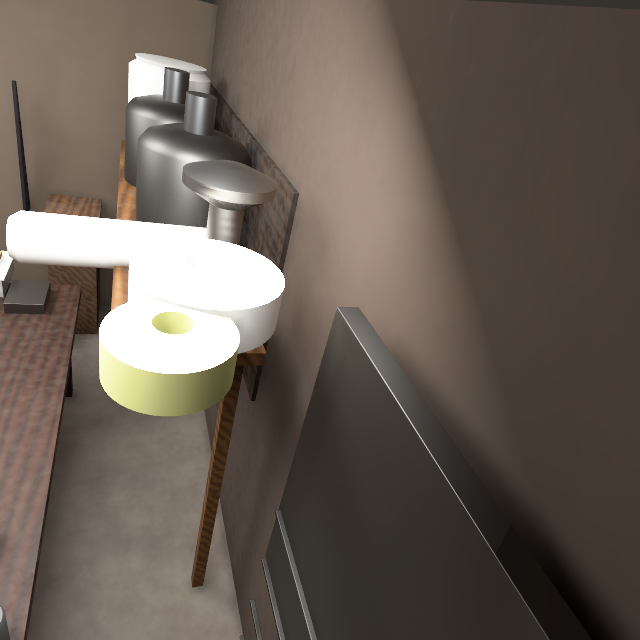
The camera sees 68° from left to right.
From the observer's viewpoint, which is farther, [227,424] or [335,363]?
[227,424]

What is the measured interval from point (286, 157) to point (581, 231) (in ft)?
4.141

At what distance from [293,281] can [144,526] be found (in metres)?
1.660

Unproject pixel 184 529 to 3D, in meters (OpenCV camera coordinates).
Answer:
(-0.701, 1.083, 2.458)

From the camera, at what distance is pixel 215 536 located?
2464 millimetres

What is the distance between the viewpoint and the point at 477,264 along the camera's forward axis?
0.757 m

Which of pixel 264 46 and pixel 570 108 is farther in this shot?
pixel 264 46

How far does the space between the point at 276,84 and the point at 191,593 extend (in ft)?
7.345

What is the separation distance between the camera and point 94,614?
6.689ft

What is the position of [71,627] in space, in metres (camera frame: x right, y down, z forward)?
(-1.035, 1.280, 1.979)

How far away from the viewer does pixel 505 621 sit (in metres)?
0.522

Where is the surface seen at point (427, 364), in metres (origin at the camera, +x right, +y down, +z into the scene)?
(0.198, 0.082, 0.876)

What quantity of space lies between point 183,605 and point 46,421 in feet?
3.389

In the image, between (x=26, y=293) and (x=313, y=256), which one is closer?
(x=313, y=256)

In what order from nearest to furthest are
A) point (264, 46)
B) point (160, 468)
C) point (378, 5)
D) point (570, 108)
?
point (570, 108), point (378, 5), point (264, 46), point (160, 468)

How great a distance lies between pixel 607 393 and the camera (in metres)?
0.550

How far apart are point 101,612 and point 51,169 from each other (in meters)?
2.767

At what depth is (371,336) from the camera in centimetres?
88.3

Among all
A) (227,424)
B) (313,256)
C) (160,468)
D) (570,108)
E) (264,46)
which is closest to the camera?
(570,108)

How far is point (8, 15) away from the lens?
2.775m

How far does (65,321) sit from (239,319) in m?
1.865

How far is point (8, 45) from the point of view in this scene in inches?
112.20

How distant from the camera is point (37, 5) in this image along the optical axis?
279.1cm
